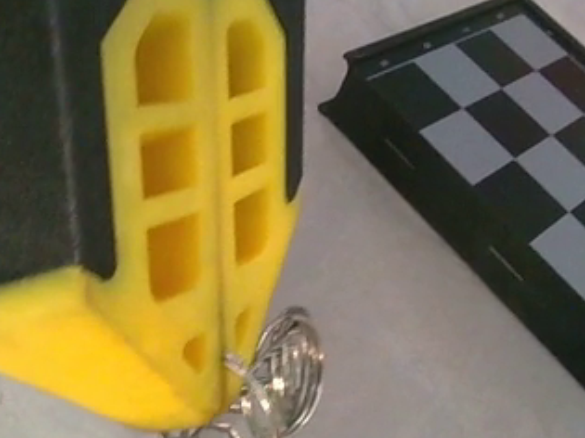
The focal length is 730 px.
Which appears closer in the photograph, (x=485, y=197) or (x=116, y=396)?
(x=116, y=396)

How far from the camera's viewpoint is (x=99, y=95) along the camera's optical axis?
0.075 m

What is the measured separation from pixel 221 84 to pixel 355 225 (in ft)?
0.951

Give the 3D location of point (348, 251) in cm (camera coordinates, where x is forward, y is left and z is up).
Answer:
(36.7, -2.8, -1.7)

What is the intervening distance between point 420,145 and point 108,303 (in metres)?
0.313

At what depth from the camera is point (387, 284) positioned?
1.191ft

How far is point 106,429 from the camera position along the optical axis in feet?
0.906

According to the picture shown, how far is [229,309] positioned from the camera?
10.3 cm

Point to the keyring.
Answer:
(268,386)

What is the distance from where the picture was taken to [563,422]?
34.8cm

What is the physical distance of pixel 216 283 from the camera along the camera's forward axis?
9.9cm

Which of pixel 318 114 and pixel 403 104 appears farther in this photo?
pixel 318 114

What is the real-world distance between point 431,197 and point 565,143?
91mm

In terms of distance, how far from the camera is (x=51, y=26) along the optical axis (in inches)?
2.71

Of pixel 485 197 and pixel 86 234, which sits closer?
pixel 86 234

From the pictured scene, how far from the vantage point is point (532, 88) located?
1.428ft

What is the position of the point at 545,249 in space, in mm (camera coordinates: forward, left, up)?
(356, -124, -15)

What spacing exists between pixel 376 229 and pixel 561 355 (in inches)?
4.46
